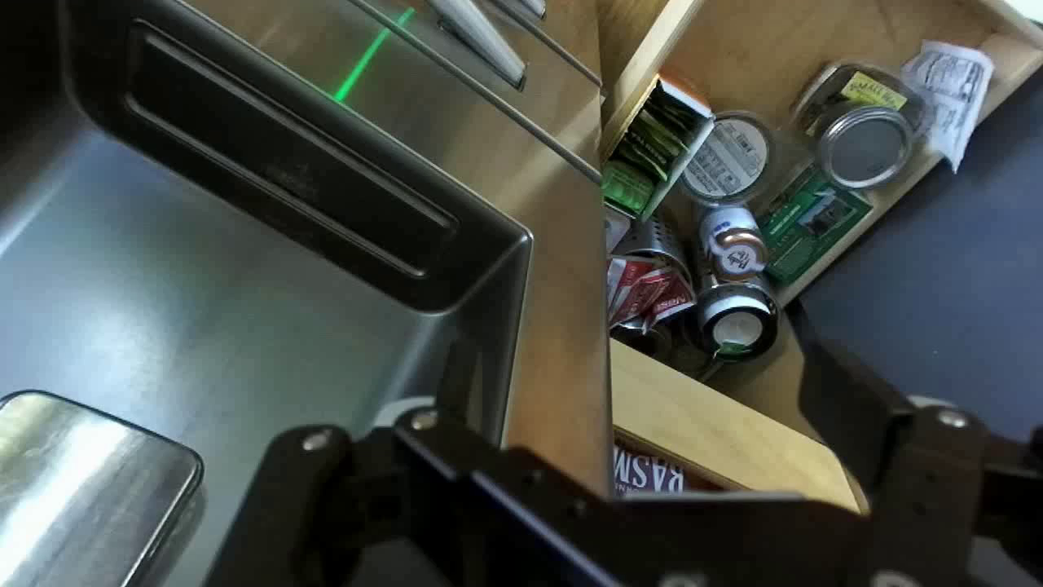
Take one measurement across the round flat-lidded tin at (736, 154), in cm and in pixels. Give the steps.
Actual size ≈ 10.9 cm
Edge pixels: (706, 205), (758, 121)
Size in pixels = √((758 - 706)² + (205 - 121)²) = 99 px
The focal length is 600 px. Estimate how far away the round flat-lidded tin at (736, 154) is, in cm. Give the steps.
Depth = focal length × actual size / size in pixels = 600 × 10.9 / 99 = 66.1 cm
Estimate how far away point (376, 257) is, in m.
0.330
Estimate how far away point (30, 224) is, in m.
0.261
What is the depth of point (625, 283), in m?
0.717
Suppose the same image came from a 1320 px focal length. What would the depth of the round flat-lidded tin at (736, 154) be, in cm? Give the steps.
Depth = focal length × actual size / size in pixels = 1320 × 10.9 / 99 = 145.3 cm
